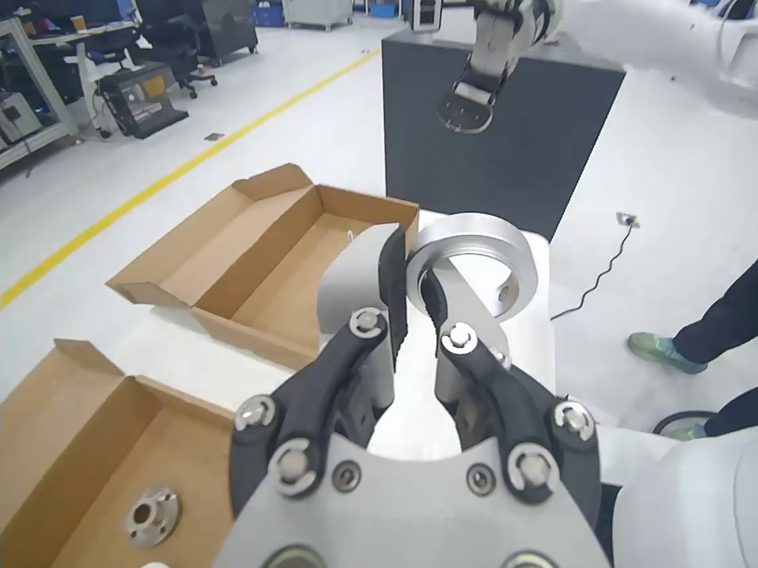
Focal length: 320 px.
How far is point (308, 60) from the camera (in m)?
3.932
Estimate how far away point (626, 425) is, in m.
1.079
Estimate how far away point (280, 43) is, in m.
4.491
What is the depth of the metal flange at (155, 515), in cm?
28.1
